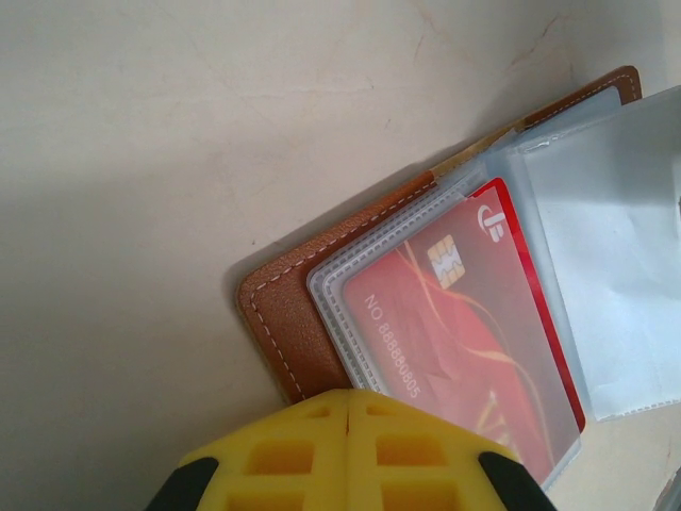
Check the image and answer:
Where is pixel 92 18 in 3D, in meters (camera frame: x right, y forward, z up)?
(-0.039, 0.064, 0.037)

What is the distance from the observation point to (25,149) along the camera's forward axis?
0.197 ft

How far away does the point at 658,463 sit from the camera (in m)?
0.20

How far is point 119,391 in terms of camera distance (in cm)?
6.8

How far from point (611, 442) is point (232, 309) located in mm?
174

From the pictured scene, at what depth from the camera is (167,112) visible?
7.1 centimetres

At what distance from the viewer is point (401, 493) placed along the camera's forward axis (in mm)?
59

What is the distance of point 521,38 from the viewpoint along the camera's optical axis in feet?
0.41

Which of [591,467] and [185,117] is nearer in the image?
[185,117]

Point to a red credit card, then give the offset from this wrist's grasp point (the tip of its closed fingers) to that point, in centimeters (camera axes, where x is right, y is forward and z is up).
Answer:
(457, 331), offset (2.5, 0.3, 1.7)

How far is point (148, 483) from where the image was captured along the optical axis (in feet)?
0.23

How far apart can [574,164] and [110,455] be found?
4.76 inches

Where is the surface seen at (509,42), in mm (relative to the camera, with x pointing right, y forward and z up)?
(50, 122, 63)

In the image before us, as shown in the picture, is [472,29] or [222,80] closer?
[222,80]

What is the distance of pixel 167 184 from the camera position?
0.07 metres

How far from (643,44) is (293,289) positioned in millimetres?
186

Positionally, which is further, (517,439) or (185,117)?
(517,439)

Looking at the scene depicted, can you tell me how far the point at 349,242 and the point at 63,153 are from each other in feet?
0.17
